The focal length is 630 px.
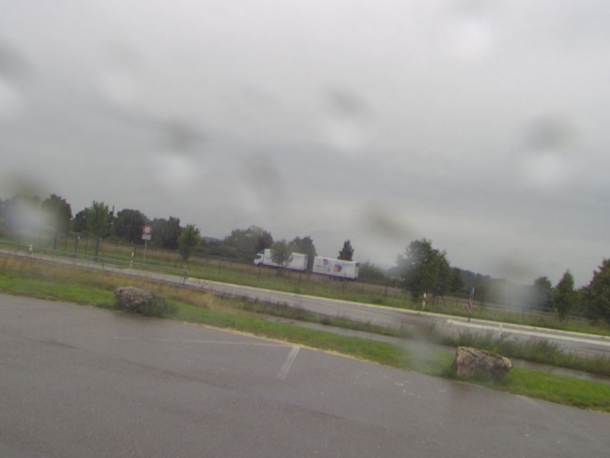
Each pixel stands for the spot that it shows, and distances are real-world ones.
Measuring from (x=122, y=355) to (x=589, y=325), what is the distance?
41.3m

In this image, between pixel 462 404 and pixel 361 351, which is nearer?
pixel 462 404

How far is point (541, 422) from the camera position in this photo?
7.28 metres

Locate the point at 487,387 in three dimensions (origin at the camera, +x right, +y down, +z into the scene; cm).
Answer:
(268, 225, 927)

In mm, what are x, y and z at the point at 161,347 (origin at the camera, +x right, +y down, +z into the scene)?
(-2086, 1666, 8962)

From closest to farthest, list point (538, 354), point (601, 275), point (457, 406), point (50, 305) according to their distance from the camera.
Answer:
point (457, 406) < point (50, 305) < point (538, 354) < point (601, 275)

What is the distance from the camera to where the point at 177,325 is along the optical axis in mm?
11197

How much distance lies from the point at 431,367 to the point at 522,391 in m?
1.55

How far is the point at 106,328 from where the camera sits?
10.00 m

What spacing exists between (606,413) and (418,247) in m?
37.5

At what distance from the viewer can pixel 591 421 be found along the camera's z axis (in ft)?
24.8

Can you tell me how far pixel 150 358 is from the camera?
8054 mm

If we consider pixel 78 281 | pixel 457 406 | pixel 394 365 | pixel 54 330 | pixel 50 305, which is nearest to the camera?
pixel 457 406

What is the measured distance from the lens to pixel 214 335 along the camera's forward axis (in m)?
10.8

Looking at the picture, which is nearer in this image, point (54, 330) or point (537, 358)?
point (54, 330)

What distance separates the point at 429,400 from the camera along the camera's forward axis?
7.70 meters

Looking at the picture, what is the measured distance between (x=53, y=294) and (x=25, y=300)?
1187mm

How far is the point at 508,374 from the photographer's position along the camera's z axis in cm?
972

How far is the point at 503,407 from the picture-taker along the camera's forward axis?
7807 mm

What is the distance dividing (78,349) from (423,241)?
130 feet

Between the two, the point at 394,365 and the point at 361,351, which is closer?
the point at 394,365

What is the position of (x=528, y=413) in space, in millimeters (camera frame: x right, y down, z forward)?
(2696, 2154, 7594)

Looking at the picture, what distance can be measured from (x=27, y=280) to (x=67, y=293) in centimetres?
200
